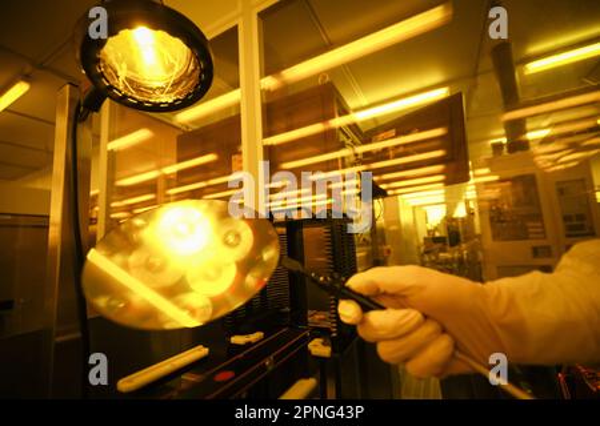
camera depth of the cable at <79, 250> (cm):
51.0
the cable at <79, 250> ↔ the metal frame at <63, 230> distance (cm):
5.6
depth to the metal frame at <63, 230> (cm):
52.8
